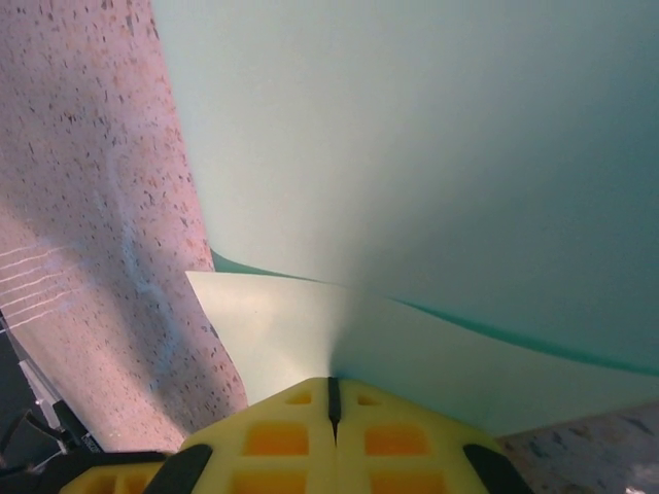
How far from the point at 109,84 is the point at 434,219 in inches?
4.07

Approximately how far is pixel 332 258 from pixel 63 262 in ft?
0.68

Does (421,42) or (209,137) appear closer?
(421,42)

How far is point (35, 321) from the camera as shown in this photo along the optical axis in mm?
371

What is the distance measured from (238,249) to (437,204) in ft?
0.18

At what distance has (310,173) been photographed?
0.247 ft

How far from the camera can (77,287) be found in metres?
0.22

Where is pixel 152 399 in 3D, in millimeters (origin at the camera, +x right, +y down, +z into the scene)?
(-91, 76, 205)

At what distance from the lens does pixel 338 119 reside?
0.07 m

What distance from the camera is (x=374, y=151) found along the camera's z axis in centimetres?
6.4

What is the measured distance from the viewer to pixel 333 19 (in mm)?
61

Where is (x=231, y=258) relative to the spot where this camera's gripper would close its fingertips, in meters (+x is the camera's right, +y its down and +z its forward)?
(-0.027, -0.033, 0.011)

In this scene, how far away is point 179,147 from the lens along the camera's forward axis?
3.99 inches

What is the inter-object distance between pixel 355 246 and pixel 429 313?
0.02 meters

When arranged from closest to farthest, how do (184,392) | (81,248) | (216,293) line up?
(216,293) < (184,392) < (81,248)

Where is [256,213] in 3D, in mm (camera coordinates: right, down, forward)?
(-16, -8, 90)

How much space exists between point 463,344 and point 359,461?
0.03 m

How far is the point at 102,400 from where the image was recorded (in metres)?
0.30

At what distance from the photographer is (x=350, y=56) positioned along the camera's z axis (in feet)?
0.20

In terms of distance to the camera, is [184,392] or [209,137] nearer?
[209,137]

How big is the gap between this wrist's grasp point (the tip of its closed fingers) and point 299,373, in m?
0.01

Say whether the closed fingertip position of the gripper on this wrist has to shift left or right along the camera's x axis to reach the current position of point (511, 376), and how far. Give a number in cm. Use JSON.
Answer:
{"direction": "right", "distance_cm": 2.7}

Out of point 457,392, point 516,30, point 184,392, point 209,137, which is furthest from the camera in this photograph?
point 184,392

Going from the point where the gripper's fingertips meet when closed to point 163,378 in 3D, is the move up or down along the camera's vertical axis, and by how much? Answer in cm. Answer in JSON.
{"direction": "down", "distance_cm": 2.3}

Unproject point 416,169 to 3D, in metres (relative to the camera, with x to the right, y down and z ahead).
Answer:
(0.013, -0.012, 0.061)
